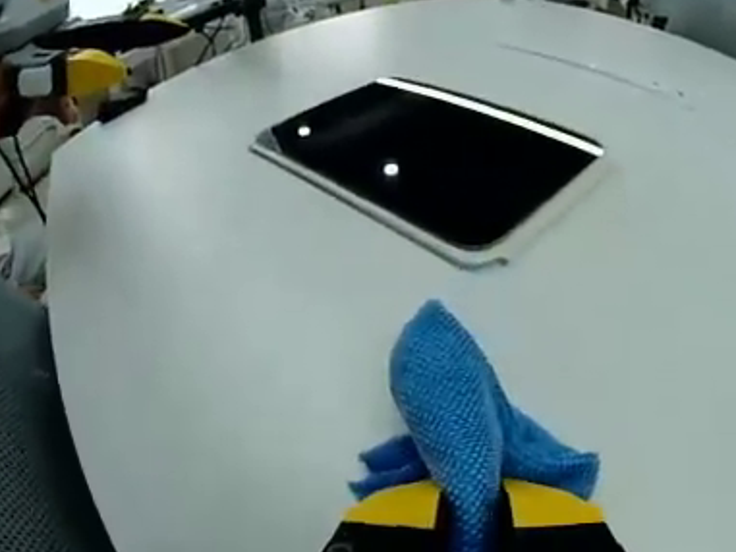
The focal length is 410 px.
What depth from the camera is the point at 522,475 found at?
0.332 ft

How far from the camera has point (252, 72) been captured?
516 millimetres

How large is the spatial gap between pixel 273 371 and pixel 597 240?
17.1 centimetres

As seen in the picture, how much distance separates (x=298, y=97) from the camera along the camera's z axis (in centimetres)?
39.1

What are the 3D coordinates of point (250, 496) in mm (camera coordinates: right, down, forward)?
(-46, 78, 128)

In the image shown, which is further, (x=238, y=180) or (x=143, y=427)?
(x=238, y=180)

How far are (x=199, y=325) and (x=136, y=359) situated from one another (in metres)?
0.041

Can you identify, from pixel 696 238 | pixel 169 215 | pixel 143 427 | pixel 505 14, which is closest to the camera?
pixel 143 427

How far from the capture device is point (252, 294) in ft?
0.650

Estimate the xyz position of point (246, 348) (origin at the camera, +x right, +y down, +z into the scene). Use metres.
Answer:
(-0.055, 0.031, 0.175)

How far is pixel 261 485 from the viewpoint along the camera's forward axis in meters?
0.130

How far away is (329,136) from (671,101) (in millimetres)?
362

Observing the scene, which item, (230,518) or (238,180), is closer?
(230,518)

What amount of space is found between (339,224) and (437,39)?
43.8 centimetres

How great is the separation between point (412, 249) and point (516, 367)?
0.081m

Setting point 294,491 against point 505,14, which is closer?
point 294,491

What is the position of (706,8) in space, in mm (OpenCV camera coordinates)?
(809, -734, 603)

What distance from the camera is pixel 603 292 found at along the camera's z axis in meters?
0.164

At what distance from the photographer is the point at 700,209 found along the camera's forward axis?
195 mm

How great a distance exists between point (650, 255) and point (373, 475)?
0.564 feet

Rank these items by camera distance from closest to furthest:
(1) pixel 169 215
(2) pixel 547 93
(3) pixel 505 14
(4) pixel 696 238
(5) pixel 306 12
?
1. (4) pixel 696 238
2. (1) pixel 169 215
3. (2) pixel 547 93
4. (3) pixel 505 14
5. (5) pixel 306 12

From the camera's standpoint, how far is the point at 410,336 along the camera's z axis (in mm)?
125

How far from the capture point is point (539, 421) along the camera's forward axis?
0.129 metres
